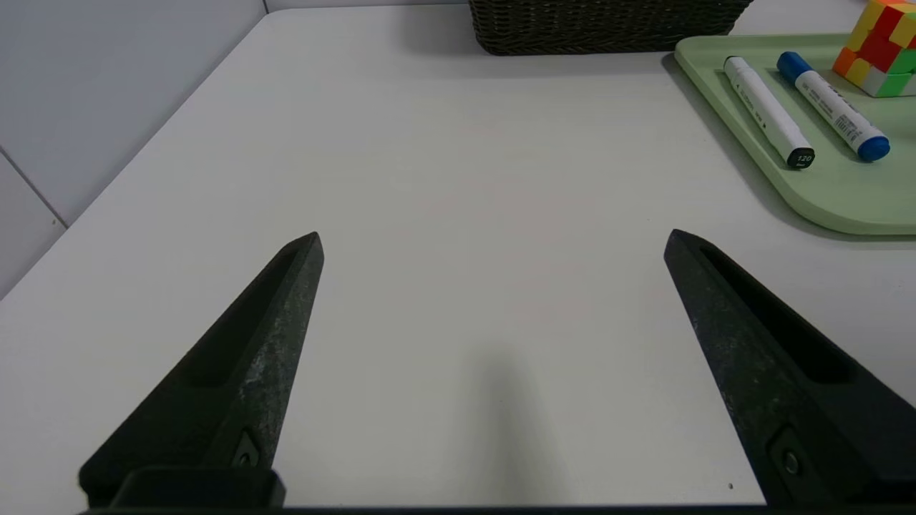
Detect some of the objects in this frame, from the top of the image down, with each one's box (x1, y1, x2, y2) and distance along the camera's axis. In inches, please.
- rubik's cube: [833, 0, 916, 97], 13.8 in
- green tray: [676, 34, 916, 235], 11.1 in
- blue marker: [777, 52, 890, 162], 11.6 in

